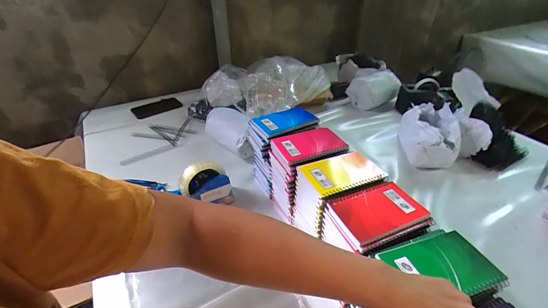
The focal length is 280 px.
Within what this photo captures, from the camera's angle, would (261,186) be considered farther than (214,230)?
Yes

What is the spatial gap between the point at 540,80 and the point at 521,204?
1450mm

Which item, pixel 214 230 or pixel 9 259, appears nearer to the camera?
pixel 9 259

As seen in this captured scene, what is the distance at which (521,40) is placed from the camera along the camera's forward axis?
1.84m

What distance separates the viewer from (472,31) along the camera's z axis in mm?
2162

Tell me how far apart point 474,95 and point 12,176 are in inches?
39.15

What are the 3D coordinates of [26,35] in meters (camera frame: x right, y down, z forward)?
(-0.810, -0.388, 0.917)

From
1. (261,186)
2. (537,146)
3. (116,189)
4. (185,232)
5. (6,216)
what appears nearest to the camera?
(6,216)

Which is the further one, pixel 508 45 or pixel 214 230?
pixel 508 45

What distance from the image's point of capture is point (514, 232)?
0.60 meters

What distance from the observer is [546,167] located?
2.571ft

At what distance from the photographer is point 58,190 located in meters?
0.20

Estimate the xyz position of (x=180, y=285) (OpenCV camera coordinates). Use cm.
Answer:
(-16.9, 23.9, 50.6)

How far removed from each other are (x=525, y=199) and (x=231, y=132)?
76.4 cm

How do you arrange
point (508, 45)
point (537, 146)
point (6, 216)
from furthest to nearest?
point (508, 45), point (537, 146), point (6, 216)

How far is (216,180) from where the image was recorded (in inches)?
25.21

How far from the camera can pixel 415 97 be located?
1001 millimetres

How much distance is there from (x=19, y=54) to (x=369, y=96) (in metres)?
1.22

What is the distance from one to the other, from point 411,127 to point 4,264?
34.86 inches

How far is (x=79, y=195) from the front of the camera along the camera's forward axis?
211 mm

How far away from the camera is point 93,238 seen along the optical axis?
0.692ft

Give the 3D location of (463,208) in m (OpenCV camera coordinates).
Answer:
(0.439, 0.126, 0.650)

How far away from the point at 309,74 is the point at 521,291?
84.8 centimetres
